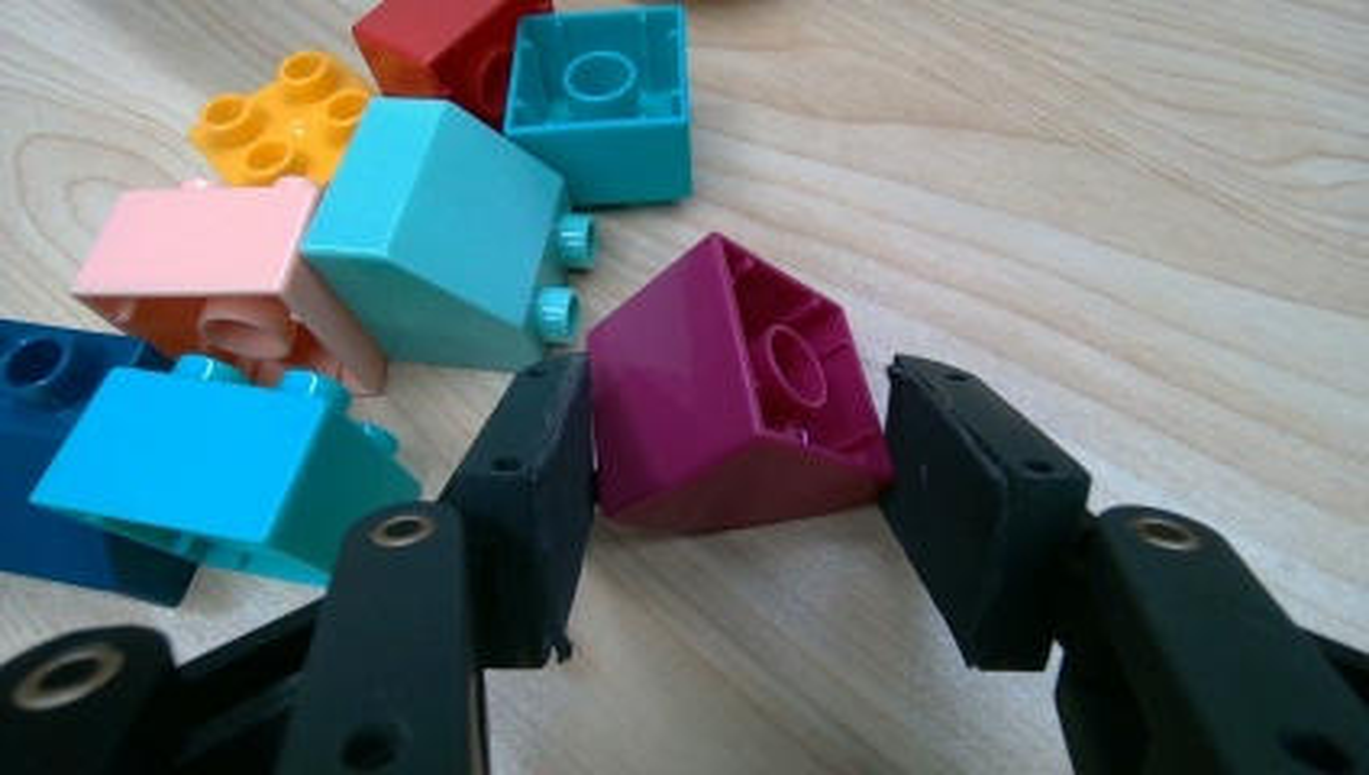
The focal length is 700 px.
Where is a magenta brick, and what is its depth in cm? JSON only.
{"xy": [737, 440], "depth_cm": 7.3}
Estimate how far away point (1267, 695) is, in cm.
4.7
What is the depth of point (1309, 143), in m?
0.14
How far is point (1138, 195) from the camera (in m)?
0.13
